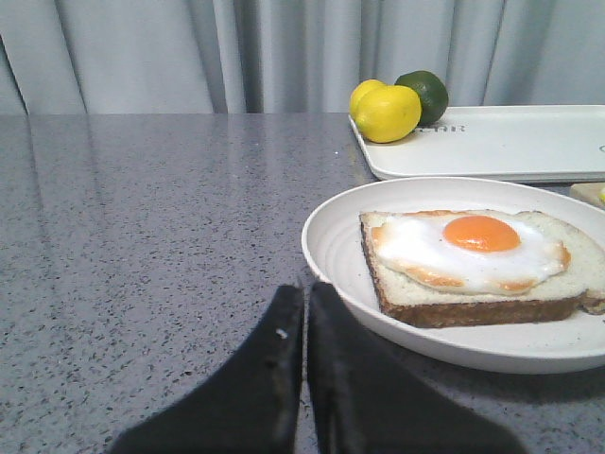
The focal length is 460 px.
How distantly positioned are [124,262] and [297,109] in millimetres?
485

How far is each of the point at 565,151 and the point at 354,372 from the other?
1.689ft

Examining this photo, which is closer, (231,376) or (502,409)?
(231,376)

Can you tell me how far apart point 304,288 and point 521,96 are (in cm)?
61.9

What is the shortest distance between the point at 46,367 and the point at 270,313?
170 millimetres

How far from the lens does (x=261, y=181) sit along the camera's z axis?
1.449ft

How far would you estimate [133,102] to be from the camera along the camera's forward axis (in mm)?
692

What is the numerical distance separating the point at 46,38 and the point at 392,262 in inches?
24.11

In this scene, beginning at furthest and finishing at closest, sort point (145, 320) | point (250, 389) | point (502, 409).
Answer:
point (145, 320) → point (502, 409) → point (250, 389)

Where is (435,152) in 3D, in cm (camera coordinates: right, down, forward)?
(14.4, -5.8, 50.6)

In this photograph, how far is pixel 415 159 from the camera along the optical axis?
0.487 metres

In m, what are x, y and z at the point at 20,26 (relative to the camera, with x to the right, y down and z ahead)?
(-0.382, -0.243, 0.630)

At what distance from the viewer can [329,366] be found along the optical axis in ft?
0.271

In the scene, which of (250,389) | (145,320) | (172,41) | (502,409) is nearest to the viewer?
(250,389)

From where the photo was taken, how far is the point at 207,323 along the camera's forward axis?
0.805ft

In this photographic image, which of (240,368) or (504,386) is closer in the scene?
(240,368)

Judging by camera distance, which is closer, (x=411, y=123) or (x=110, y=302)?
(x=110, y=302)

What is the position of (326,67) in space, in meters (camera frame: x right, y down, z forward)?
(0.035, -0.207, 0.695)

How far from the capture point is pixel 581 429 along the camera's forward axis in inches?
7.15

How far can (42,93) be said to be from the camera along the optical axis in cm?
68.1

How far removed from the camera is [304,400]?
210mm

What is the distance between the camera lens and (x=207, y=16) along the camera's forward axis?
0.663 metres

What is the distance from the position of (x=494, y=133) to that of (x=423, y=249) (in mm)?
368
